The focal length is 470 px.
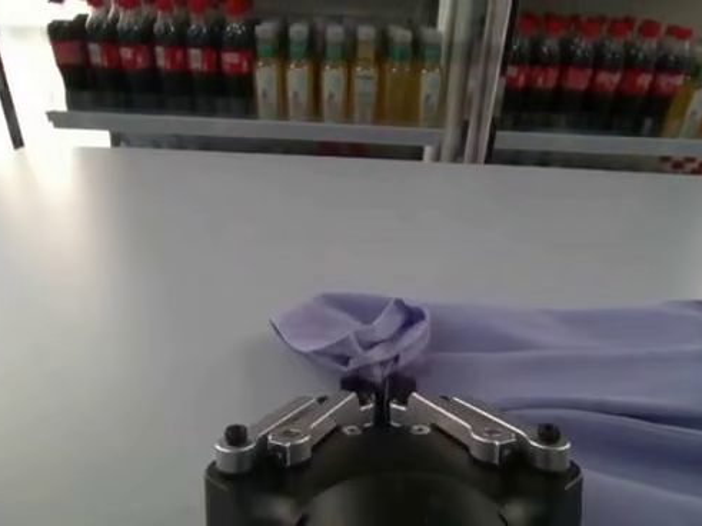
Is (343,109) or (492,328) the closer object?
(492,328)

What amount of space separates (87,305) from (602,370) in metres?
0.309

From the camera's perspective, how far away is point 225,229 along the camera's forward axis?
0.393 m

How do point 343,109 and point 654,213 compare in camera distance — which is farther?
point 343,109

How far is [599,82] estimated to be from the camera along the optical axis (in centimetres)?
105.8

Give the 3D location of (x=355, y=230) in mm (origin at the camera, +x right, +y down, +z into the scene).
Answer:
(4, -27, 405)

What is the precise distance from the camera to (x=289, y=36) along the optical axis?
3.369 feet

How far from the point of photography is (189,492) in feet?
0.607

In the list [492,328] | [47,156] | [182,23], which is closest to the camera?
[492,328]

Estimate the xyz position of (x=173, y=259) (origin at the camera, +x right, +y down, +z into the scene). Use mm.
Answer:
(-130, -3, 344)

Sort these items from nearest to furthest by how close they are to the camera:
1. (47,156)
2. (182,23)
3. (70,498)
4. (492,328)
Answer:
(70,498) → (492,328) → (47,156) → (182,23)

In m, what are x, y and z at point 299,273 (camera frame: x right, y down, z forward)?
(-0.037, 0.008, 0.339)

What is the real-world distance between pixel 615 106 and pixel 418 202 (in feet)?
2.889

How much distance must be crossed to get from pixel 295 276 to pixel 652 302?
0.827 feet

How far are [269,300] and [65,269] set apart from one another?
0.486 ft

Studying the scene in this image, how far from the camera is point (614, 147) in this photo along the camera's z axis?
1.102 m

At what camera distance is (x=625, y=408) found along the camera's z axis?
0.825 feet

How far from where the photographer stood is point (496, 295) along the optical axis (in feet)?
1.078

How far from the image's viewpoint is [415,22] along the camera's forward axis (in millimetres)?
1236

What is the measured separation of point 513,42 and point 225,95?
0.638m

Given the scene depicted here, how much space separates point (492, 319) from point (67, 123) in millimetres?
1116

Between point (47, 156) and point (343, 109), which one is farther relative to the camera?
point (343, 109)

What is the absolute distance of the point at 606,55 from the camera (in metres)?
1.039
